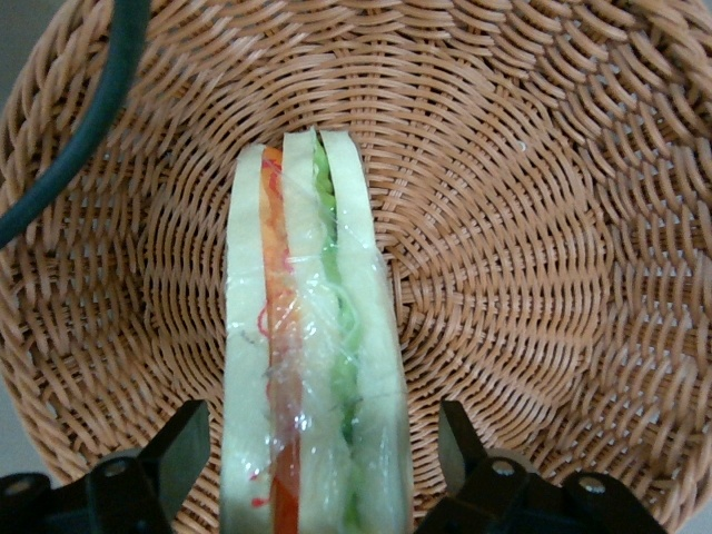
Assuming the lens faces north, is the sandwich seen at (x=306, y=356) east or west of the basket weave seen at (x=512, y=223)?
west
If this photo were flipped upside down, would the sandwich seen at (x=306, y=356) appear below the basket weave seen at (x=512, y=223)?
no
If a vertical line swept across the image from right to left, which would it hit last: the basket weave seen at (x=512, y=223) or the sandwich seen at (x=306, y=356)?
the sandwich
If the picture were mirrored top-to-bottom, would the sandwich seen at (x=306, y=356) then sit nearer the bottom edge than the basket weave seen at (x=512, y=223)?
no
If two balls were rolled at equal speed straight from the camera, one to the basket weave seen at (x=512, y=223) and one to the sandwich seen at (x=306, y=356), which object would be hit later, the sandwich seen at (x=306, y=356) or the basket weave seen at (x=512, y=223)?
the basket weave
